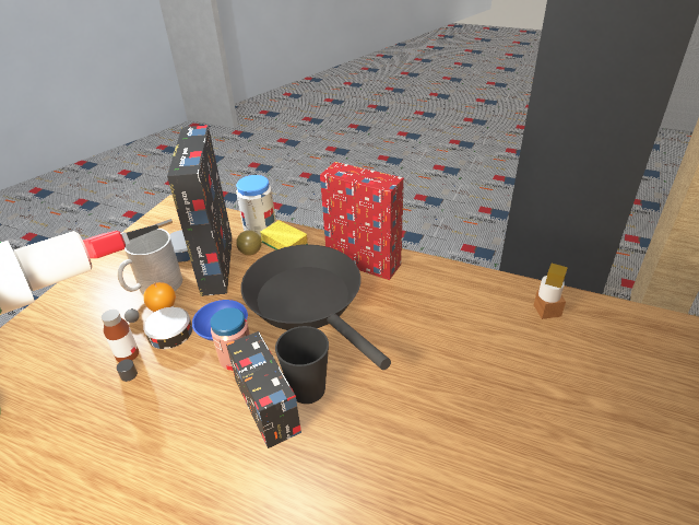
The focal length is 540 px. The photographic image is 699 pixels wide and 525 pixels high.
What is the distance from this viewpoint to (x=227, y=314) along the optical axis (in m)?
0.930

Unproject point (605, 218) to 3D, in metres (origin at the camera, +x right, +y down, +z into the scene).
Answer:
(0.887, -0.153, 1.875)

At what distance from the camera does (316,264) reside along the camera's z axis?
117.6 centimetres

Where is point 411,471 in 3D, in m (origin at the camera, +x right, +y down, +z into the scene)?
(0.091, 0.310, 0.802)

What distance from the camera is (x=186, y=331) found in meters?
1.014

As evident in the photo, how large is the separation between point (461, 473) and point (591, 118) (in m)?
1.322

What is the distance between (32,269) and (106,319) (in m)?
0.321

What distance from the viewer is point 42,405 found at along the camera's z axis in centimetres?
92.1

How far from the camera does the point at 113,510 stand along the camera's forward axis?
77.3 centimetres

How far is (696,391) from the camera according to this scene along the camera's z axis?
89.6cm

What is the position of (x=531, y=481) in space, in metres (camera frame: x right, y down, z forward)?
(0.263, 0.317, 0.784)

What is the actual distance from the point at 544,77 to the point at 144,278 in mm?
1327

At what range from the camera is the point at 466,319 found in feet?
3.421

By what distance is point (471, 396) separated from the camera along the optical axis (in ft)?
2.965

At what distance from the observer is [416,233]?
2426mm

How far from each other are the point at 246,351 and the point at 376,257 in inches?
14.47

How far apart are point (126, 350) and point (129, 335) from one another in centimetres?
3.0

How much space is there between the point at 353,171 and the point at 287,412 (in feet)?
1.611
